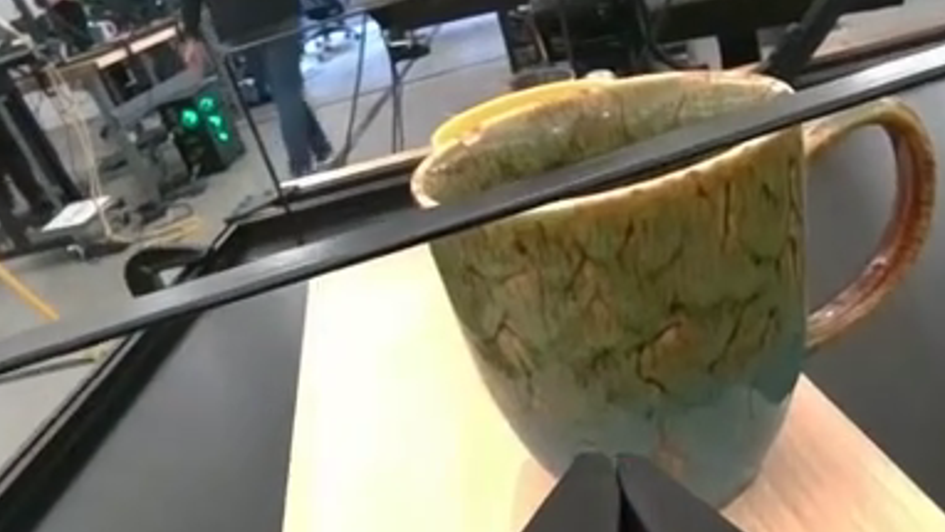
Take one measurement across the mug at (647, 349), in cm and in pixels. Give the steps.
Physical size ≈ 11.6 cm
Endpoints: (496, 398), (909, 267)
Apparent size = √((909 − 496)² + (398 − 267)²) = 433 px
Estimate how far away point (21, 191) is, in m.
4.272
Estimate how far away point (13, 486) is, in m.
0.443
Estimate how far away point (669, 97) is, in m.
0.244
